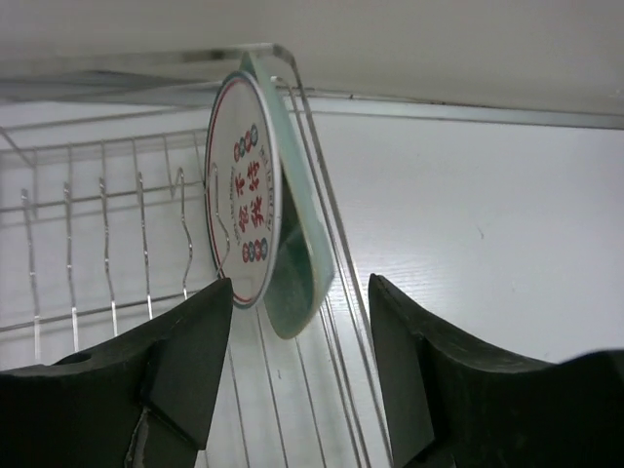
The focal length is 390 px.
> Which is farther from the spot the photo was taken from, point (288, 316) or point (575, 305)?
point (575, 305)
> How much distance separates the camera from point (182, 66), in cm? Just the number.
43.3
> Is it the case that point (431, 107) lies farther from the camera than point (152, 353)?
Yes.
> Say the depth of point (395, 260). Report lengths in cm. Just the number.
40.7
